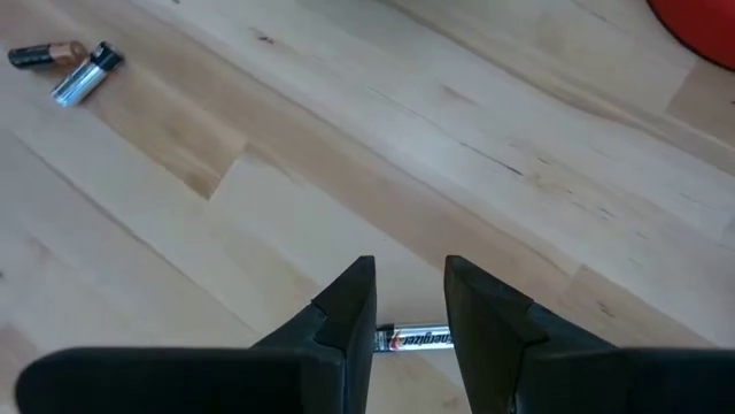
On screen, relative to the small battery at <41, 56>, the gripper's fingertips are lower.
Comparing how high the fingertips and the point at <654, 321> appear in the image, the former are higher.
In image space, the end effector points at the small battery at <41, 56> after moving up.
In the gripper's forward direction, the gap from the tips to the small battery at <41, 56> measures 7 in.
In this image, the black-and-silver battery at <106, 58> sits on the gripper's left.
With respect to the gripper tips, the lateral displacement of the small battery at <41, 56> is 9 in to the left.
